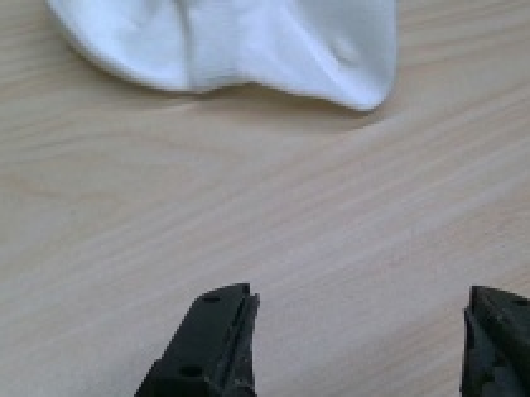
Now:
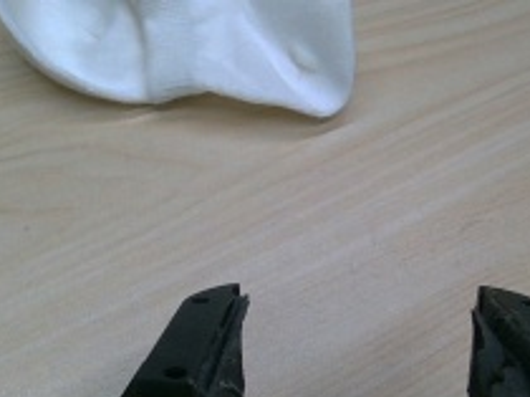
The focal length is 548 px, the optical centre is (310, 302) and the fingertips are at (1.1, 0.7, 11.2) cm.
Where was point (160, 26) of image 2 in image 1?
[204, 16]
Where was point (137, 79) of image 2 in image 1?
[180, 68]
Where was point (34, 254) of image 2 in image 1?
[80, 238]
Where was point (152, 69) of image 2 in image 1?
[195, 58]
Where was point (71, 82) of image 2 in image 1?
[116, 69]
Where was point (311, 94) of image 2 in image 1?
[352, 87]
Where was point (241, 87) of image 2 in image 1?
[283, 78]
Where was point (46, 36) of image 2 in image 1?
[91, 22]
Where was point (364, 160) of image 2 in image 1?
[404, 154]
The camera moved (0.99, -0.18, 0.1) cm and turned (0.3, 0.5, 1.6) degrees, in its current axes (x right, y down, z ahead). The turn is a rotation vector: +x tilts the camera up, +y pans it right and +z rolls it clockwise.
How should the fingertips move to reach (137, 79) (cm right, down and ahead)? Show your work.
Same point in image 1: (180, 68)
Lens distortion: small
Corrected for the turn = (180, 68) rotated by (-0.3, -0.5, -1.6) degrees = (169, 75)
Disparity in x = 169 - 137 = 32 px
Pixels from centre = 169 - 310 = -141 px
Depth = (focal length * move right - pixels from centre * move ahead) / disparity = (548 * 0.99 - (-141) * 0.1) / 32 = (542.52 - (-14.1)) / 32 = 556.62 / 32 = 17.4 cm
Right of the camera = (x - centre x) * depth / focal length = (137 - 310) * 17.4 / 548 = -5.5 cm
Down from the camera = (y - centre y) * depth / focal length = (79 - 302) * 17.4 / 548 = -7.1 cm
From the fingertips = (right, down, depth) - fingertips = (-5.5, -7.1, 17.4) - (1.1, 0.7, 11.2) = (-6.6, -7.8, 6.2) cm
Would the fingertips close on that exact spot? no
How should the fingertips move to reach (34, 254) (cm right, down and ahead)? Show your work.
Same point in image 1: (80, 238)
Lens distortion: small
Corrected for the turn = (80, 238) rotated by (-0.3, -0.5, -1.6) degrees = (73, 247)
Disparity in x = 73 - 34 = 39 px
Pixels from centre = 73 - 310 = -237 px
Depth = (focal length * move right - pixels from centre * move ahead) / disparity = (548 * 0.99 - (-237) * 0.1) / 39 = (542.52 - (-23.7)) / 39 = 566.22 / 39 = 14.5 cm
Right of the camera = (x - centre x) * depth / focal length = (34 - 310) * 14.5 / 548 = -7.3 cm
Down from the camera = (y - centre y) * depth / focal length = (254 - 302) * 14.5 / 548 = -1.3 cm
From the fingertips = (right, down, depth) - fingertips = (-7.3, -1.3, 14.5) - (1.1, 0.7, 11.2) = (-8.4, -2.0, 3.3) cm
Would the fingertips close on that exact spot? no
